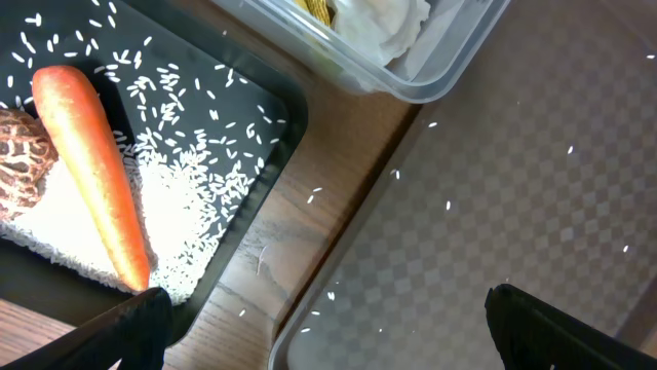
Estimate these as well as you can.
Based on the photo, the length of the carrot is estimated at 13.3 cm.
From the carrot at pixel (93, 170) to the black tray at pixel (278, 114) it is 11.5 cm.
